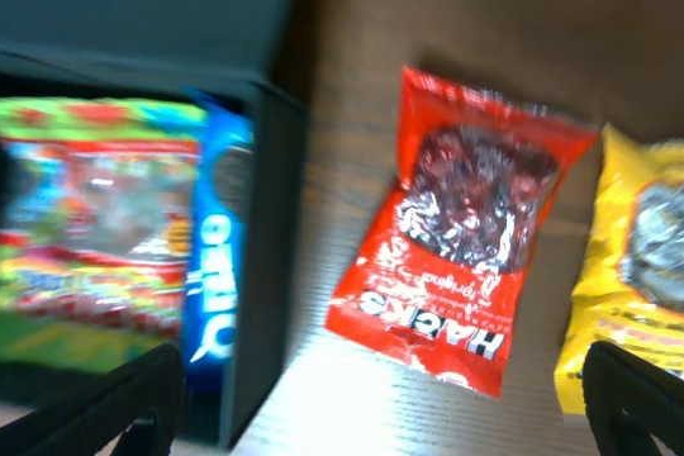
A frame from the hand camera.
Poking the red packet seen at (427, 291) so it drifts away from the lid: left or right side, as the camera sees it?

left

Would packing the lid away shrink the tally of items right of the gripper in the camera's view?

no

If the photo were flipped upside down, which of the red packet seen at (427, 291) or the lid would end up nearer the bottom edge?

the lid

